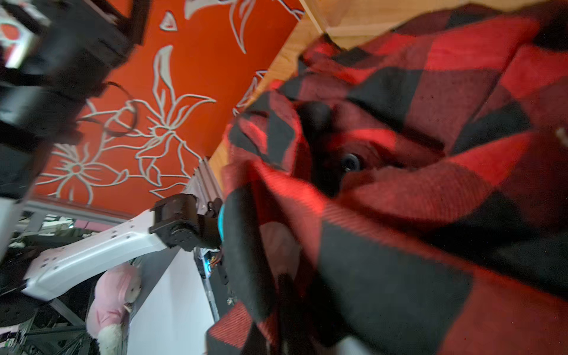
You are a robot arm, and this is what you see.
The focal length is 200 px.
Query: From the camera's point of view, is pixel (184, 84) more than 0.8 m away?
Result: no
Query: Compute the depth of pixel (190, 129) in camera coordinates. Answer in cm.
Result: 62.9 cm
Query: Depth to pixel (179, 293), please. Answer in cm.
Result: 49.8 cm
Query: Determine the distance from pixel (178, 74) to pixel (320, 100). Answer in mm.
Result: 531 mm
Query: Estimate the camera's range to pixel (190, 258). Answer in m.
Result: 0.521 m
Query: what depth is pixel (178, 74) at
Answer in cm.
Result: 54.8 cm
